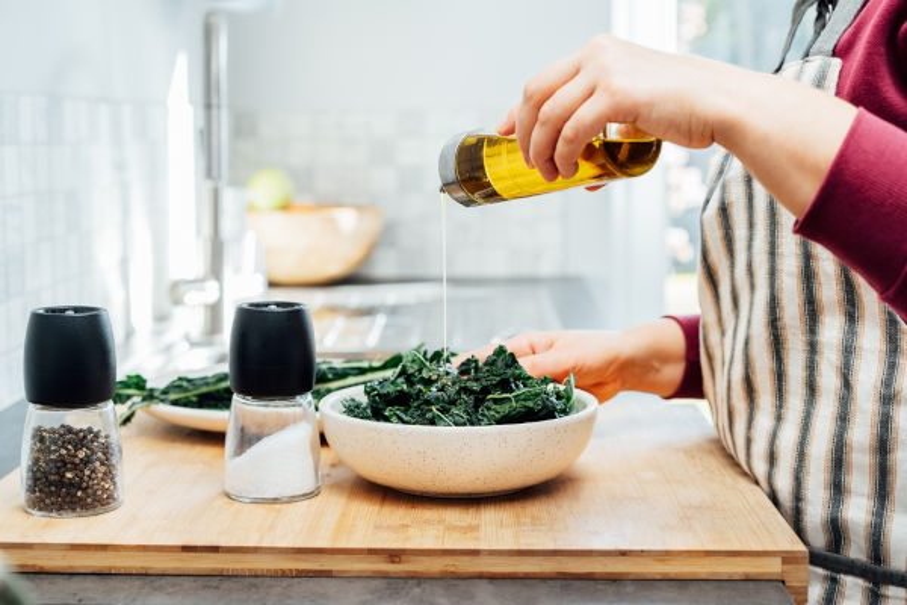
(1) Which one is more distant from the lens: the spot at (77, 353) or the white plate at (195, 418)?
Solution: The white plate at (195, 418).
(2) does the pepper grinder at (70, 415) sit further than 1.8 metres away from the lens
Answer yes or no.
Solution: No.
